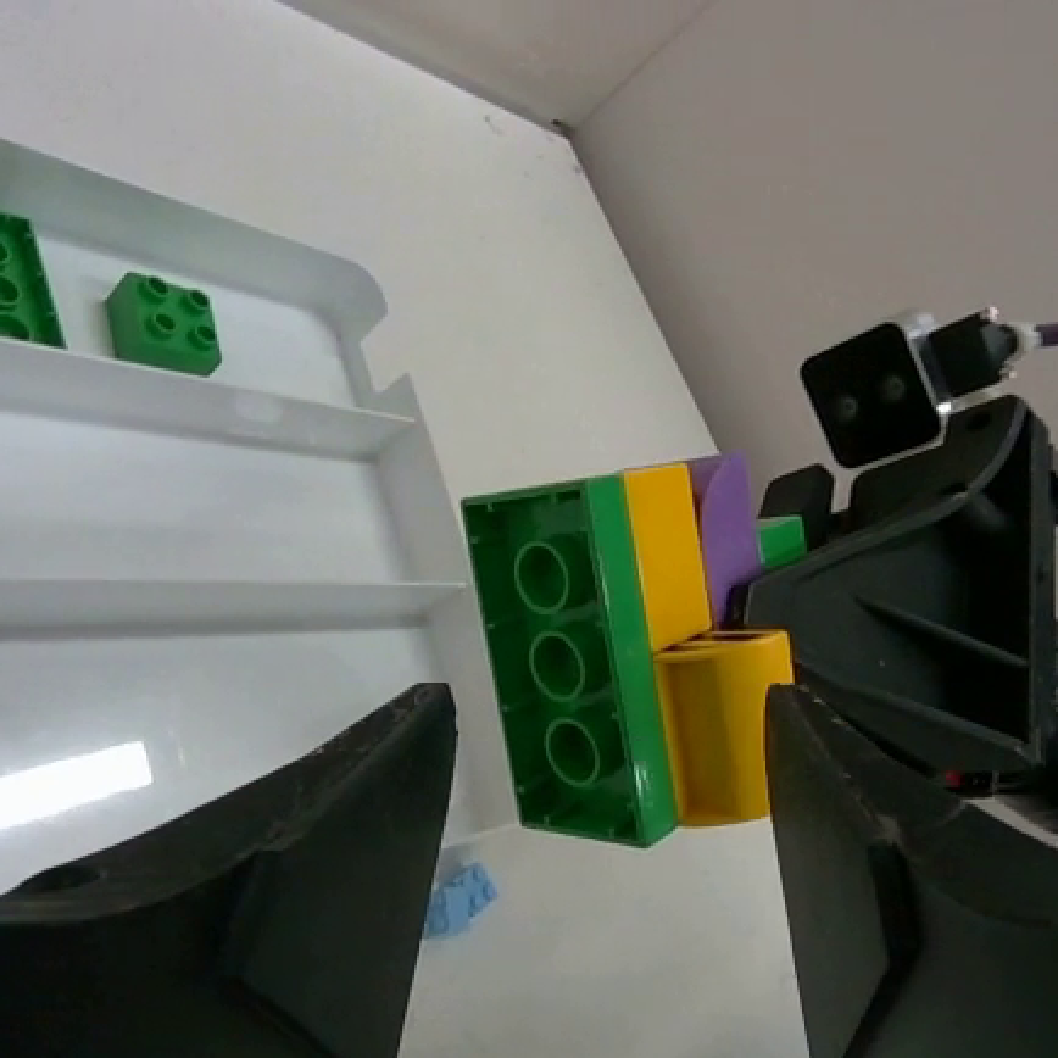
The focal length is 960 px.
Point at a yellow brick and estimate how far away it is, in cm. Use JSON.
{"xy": [661, 505], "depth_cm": 17.1}
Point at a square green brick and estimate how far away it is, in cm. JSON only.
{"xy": [162, 323], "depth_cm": 35.1}
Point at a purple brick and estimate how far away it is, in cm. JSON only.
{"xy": [727, 518], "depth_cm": 18.9}
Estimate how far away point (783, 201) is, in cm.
72.9
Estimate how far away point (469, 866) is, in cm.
37.3
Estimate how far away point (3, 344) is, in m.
0.29
